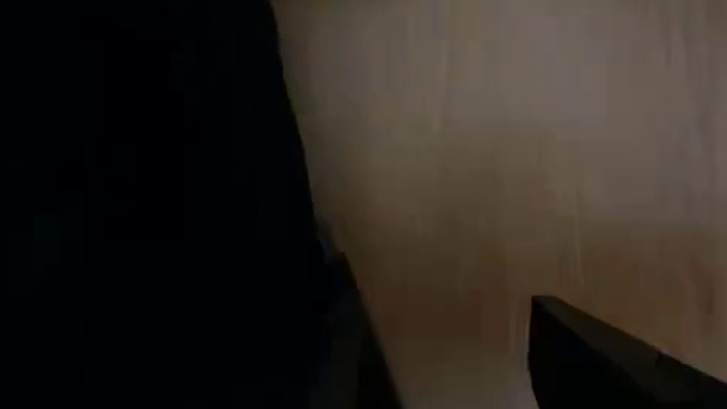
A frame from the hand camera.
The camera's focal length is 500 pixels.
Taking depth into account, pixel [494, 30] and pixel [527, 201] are 43 mm apart.
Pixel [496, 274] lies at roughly 121 mm from the camera.
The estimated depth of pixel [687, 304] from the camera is 117 mm.
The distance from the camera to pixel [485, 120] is 123 mm.
